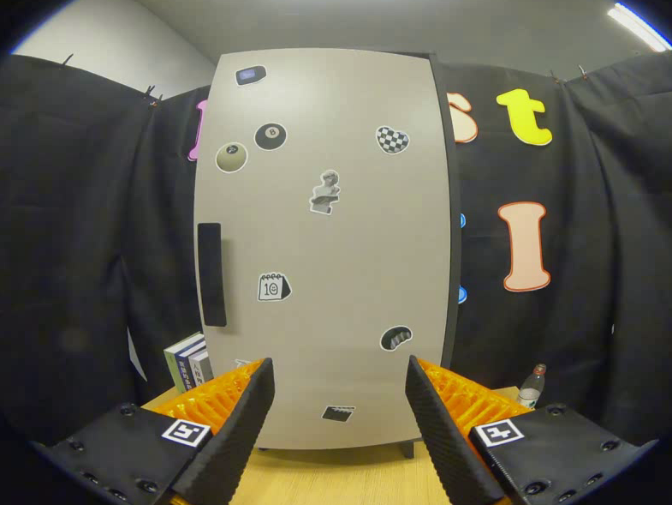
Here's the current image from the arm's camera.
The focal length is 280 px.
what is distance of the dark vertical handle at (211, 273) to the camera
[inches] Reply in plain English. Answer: The depth is 12.6 in.
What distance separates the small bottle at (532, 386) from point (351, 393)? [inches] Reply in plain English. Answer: My estimate is 18.5 in.
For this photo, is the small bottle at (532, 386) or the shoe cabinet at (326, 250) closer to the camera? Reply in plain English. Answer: That's the shoe cabinet.
